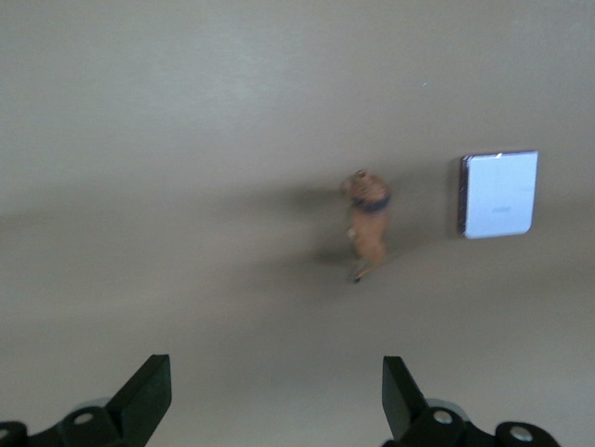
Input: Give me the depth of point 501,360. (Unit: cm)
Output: approximately 44.4cm
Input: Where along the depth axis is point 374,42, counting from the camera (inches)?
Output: approximately 13.2in
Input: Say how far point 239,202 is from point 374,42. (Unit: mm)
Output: approximately 201mm
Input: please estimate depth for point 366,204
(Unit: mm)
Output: approximately 309mm
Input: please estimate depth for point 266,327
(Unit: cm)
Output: approximately 40.7cm
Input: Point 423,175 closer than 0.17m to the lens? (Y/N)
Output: N
